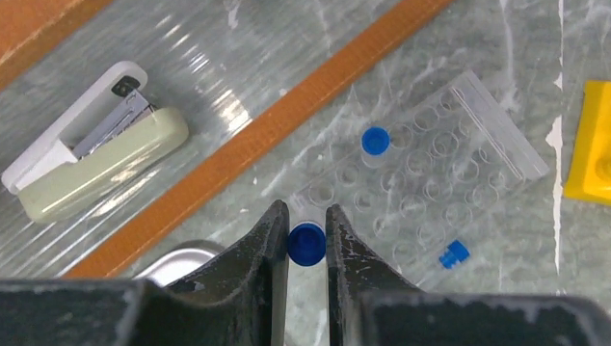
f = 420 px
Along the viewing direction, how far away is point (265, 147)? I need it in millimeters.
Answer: It's roughly 259 mm from the lens.
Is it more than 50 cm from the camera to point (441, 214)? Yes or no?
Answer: no
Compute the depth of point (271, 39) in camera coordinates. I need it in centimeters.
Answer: The camera is 28.8 cm from point (271, 39).
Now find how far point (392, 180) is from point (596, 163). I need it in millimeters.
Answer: Around 125 mm.
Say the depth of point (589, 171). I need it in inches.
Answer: It's roughly 9.7 in from the lens.
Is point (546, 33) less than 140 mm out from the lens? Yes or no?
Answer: no
